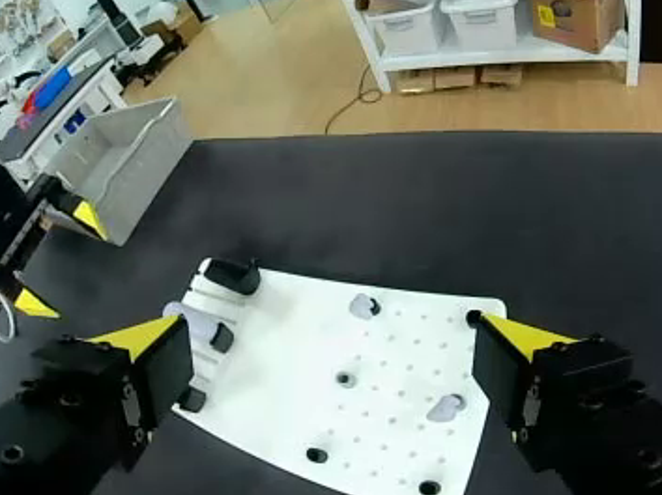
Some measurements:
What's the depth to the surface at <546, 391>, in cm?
approx. 6.8 cm
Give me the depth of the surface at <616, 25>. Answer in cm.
approx. 110.8 cm
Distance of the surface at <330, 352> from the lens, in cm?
approx. 29.7 cm
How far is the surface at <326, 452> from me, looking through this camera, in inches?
approx. 9.7 in
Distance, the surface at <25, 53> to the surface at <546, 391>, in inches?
approx. 202.3 in
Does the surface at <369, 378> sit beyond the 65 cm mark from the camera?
no
